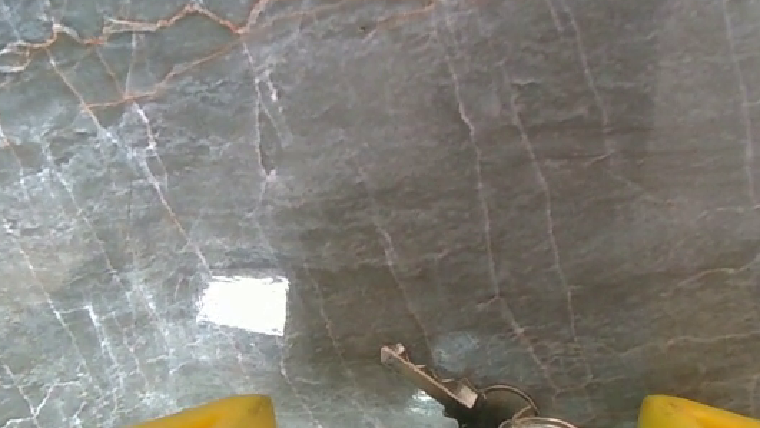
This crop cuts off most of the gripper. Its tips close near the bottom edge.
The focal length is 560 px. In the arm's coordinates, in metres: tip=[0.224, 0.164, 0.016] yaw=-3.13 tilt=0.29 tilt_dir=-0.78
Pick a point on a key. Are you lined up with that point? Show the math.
Key: at (437, 380)
Spot straight below the gripper: (461, 406)
Gap right in the picture ≈ -0.004 m
Gap up in the picture ≈ 0.004 m
Picture right, in the arm's axes = (cos(yaw), sin(yaw)) = (cos(-3.13), sin(-3.13)) = (-1.000, -0.012)
Picture up, in the arm's axes = (-sin(yaw), cos(yaw)) = (0.012, -1.000)
Move = gap right × picture right + gap up × picture up = -0.004 × (-1.000, -0.012) + 0.004 × (0.012, -1.000) = (0.004, -0.004) m
Target = tip + move = (0.224, 0.164) + (0.004, -0.004) = (0.228, 0.160) m
Distance to move = √(0.004² + (-0.004)²) = 0.006 m
Lined up (within 0.02 m)? 0.006 < 0.02, so yes
